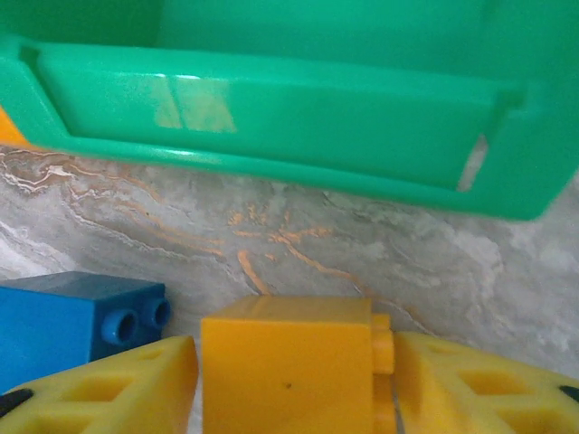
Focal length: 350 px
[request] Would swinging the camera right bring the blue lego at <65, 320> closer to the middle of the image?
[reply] No
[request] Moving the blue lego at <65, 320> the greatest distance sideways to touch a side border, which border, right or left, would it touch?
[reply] Right
